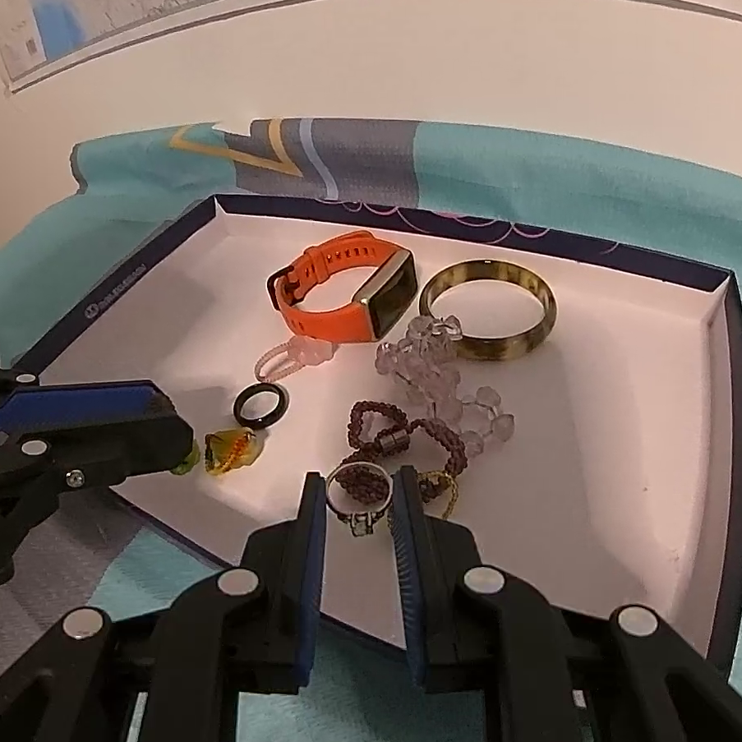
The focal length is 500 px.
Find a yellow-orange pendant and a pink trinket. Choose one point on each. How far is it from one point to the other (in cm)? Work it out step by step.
Yellow-orange pendant: pixel (234, 453), depth ≈ 18.2 cm
Pink trinket: pixel (296, 358), depth ≈ 21.7 cm
Offset across the image ≈ 4.0 cm
Depth offset = 21.7 - 18.2 = 3.5 cm
Straight-line distance = √(offset across the image² + depth offset²) = √(4.0² + 3.5²) = 5.3 cm
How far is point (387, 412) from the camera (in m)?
0.183
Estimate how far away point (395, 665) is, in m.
0.127
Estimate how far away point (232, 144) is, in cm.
37.9
